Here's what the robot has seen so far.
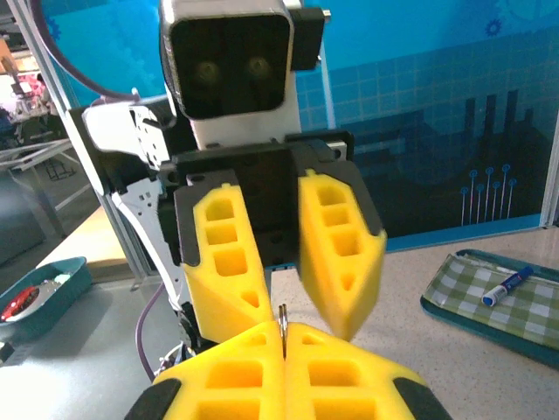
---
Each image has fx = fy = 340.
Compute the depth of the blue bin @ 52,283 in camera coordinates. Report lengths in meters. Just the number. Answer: 0.840
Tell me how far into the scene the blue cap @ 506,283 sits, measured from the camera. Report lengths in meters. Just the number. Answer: 0.599
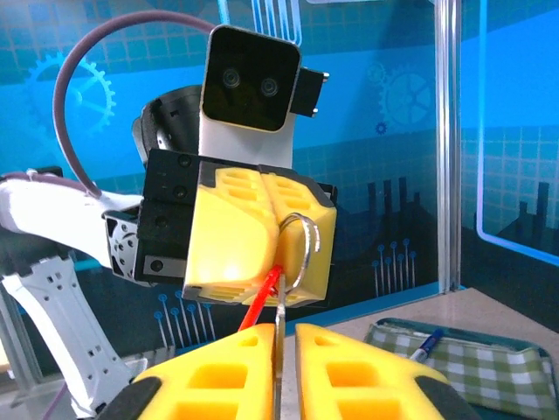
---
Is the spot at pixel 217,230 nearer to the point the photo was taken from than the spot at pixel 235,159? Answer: yes
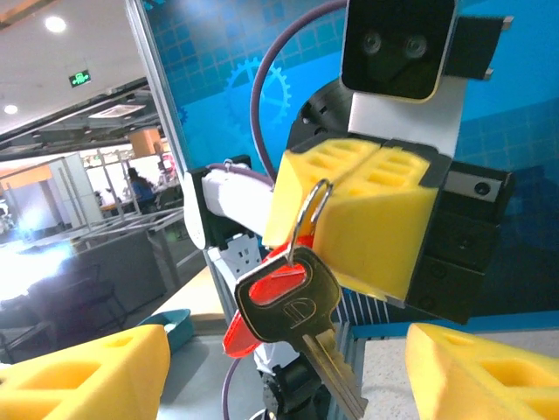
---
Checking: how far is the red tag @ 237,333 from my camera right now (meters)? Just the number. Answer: 0.096
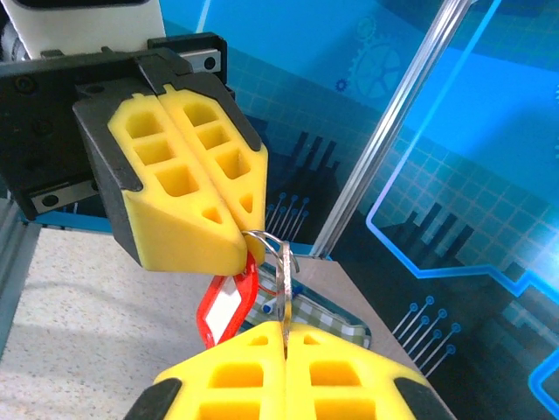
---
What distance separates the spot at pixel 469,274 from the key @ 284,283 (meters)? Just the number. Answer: 0.675
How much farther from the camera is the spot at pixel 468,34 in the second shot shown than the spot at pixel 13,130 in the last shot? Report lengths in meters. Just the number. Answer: 0.640
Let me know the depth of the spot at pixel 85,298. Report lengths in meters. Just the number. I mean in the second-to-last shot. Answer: 2.780
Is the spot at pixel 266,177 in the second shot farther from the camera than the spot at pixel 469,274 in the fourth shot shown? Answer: no
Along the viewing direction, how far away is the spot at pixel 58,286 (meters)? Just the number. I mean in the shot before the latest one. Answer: 2.661
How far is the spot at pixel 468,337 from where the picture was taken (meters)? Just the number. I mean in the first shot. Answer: 0.546
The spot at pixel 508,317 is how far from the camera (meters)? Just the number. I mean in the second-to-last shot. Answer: 0.702
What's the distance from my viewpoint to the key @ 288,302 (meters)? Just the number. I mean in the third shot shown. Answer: 0.088
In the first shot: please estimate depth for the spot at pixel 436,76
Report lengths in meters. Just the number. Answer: 0.685
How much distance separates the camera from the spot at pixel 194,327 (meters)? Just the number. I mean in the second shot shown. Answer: 0.792
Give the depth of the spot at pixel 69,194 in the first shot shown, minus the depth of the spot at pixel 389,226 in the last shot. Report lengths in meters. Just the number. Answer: 2.661
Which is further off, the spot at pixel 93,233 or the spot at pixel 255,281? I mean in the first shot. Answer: spot at pixel 93,233
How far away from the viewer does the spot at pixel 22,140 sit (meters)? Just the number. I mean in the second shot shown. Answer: 0.631
